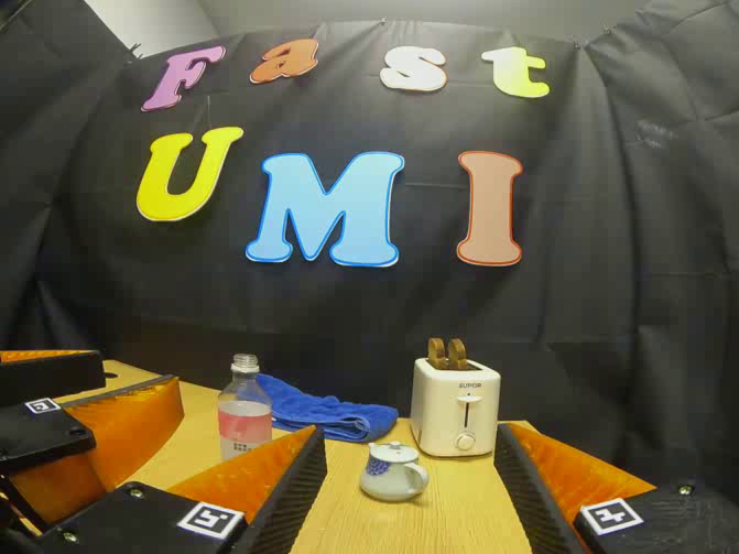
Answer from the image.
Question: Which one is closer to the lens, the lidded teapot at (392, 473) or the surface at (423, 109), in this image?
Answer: lidded teapot at (392, 473)

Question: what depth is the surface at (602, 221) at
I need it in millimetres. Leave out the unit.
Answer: 666

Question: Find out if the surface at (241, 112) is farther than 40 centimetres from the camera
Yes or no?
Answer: yes

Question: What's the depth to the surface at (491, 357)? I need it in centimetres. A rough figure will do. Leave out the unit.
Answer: 71

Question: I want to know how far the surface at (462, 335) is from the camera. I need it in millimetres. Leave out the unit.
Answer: 727

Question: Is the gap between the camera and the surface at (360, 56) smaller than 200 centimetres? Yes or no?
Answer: yes

